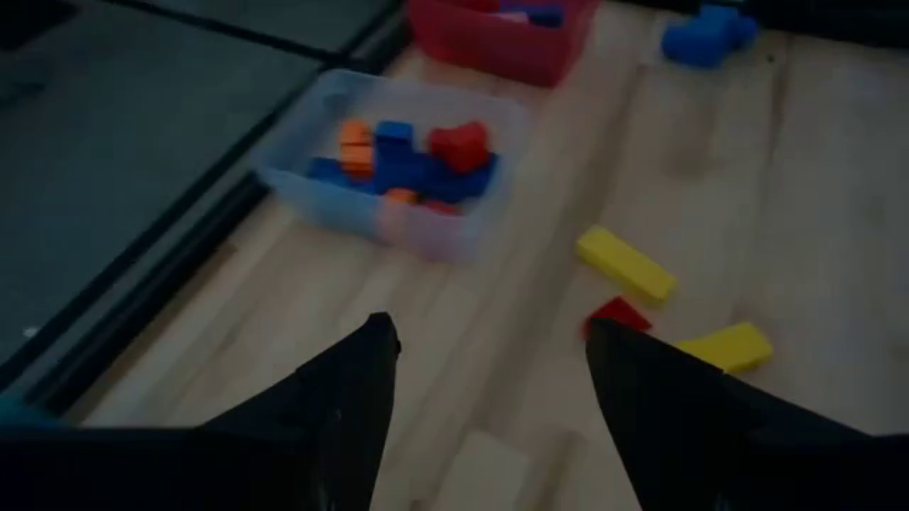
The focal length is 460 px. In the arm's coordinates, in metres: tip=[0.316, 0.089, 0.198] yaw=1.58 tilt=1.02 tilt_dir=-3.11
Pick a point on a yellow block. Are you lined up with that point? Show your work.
Yellow block: at (604, 250)
Spot straight below the gripper: (490, 504)
Gap right in the image ≈ 0.093 m
Gap up in the image ≈ 0.165 m
Image right, in the arm's axes = (cos(yaw), sin(yaw)) = (cos(1.58), sin(1.58)) = (-0.009, 1.000)
Image up, in the arm's axes = (-sin(yaw), cos(yaw)) = (-1.000, -0.009)
Move = gap right * image right + gap up * image up = 0.093 * (-0.009, 1.000) + 0.165 * (-1.000, -0.009) = (-0.166, 0.092) m
Target = tip + move = (0.316, 0.089) + (-0.166, 0.092) = (0.150, 0.181) m
Distance to move = sqrt((-0.166)^2 + 0.092^2) = 0.190 m
Lined up (within 0.02 m)? 0.190 >= 0.02, so no
